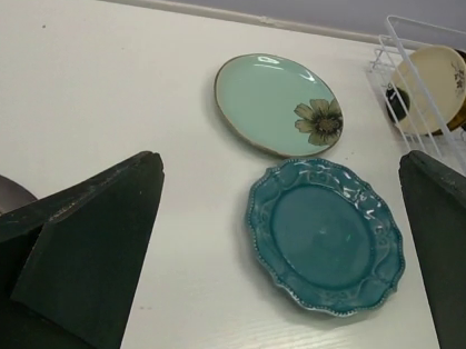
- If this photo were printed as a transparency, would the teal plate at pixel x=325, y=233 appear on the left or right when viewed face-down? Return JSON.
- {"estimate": "left"}
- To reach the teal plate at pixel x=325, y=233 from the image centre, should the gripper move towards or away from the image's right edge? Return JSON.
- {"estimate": "towards"}
